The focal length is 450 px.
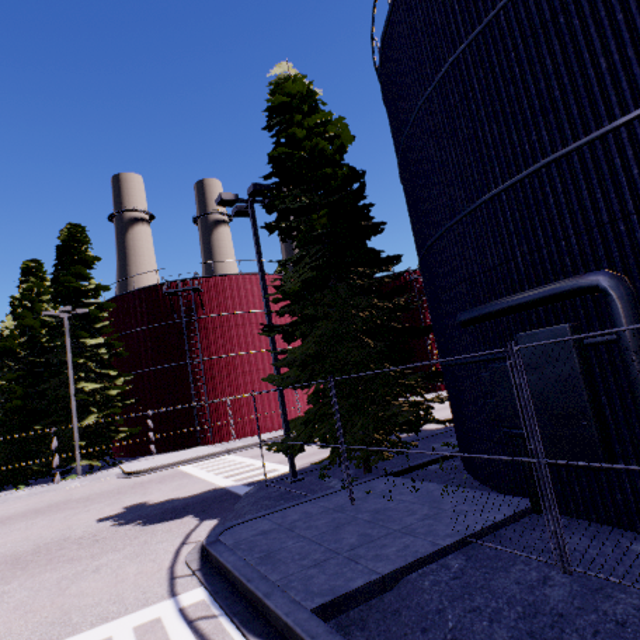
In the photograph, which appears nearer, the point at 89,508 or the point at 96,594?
the point at 96,594

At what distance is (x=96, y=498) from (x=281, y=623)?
53.8 feet

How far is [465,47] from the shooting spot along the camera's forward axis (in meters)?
8.81

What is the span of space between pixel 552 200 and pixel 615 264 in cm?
151

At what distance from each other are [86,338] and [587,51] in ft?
102

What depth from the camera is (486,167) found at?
28.5 feet

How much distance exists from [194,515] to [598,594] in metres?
10.9

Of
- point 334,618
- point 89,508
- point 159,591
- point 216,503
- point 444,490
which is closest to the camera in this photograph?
point 334,618

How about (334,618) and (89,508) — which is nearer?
(334,618)

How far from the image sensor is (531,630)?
17.5 feet

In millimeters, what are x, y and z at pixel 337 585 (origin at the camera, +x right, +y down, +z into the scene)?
(263, 3871, 6673)

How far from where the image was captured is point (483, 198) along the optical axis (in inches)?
347

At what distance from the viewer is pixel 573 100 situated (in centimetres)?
703

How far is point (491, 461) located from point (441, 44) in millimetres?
9194

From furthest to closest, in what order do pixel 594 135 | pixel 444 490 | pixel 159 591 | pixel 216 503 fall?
pixel 216 503 → pixel 444 490 → pixel 159 591 → pixel 594 135

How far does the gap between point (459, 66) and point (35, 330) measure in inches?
1322

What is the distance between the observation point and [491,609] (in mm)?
5692

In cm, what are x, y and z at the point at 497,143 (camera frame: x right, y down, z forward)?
(339, -337, 838)

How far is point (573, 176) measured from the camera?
7.14 metres

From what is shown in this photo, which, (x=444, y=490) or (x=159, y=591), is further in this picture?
(x=444, y=490)

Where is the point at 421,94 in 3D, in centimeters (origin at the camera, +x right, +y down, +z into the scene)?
(244, -539, 1051)

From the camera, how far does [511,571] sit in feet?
21.0

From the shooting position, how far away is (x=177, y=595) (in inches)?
318
